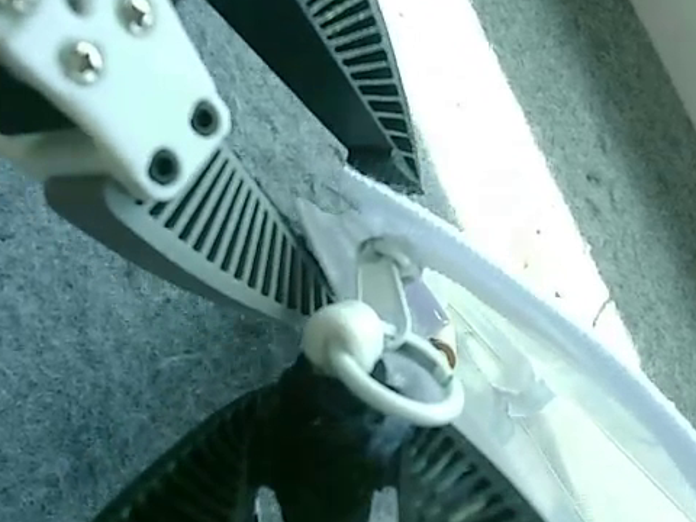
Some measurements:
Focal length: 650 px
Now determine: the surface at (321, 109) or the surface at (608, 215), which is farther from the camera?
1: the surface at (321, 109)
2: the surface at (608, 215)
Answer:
2
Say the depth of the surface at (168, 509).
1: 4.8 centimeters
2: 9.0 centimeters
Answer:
2
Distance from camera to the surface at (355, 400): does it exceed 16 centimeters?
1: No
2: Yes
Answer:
1
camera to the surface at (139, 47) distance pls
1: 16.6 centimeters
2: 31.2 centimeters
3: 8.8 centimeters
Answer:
3
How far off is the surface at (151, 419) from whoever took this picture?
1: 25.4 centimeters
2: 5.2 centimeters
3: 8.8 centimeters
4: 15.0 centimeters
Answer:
1
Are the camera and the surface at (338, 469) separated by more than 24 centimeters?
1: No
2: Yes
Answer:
1
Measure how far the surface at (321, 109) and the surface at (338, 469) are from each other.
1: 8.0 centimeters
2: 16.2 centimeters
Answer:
1
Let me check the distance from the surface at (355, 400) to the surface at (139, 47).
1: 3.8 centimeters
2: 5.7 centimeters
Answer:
2
